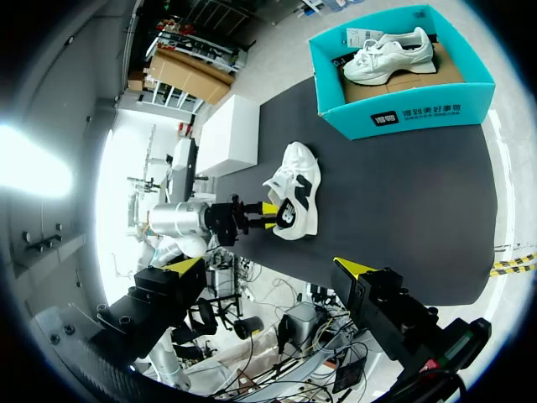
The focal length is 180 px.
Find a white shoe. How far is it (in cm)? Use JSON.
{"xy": [375, 62], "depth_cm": 28.3}
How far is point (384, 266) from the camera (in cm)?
33.3
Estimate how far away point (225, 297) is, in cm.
189.3
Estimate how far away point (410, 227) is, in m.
0.298
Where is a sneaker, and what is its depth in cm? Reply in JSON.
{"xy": [294, 185], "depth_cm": 45.9}
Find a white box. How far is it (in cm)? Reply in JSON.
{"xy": [230, 133], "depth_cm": 64.4}
